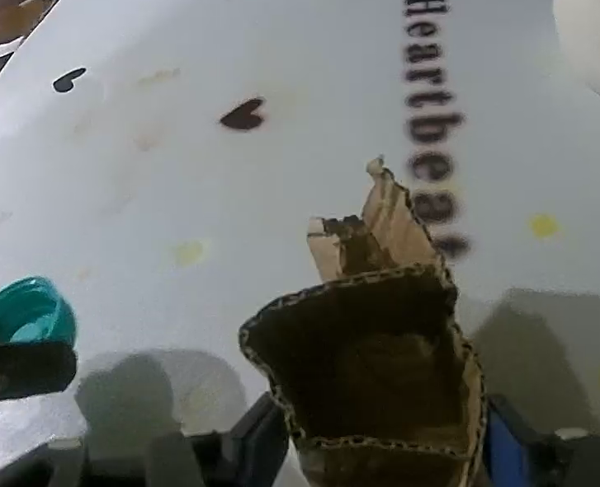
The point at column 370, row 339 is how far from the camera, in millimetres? 142
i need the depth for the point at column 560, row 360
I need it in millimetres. 199
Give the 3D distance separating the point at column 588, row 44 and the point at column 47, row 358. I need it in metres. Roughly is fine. 0.27
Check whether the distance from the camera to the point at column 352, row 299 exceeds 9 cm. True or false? true
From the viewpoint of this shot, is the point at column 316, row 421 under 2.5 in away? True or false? false
